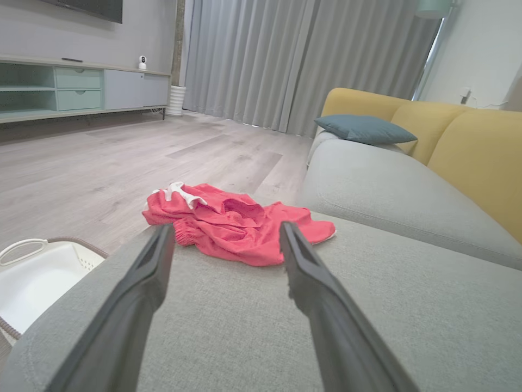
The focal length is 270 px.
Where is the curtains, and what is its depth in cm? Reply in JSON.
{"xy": [291, 60], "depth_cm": 341.7}
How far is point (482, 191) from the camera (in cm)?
93.1
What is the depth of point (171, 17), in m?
3.11
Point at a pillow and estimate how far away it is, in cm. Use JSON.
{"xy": [364, 130], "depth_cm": 162.4}
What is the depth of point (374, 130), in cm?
162.2
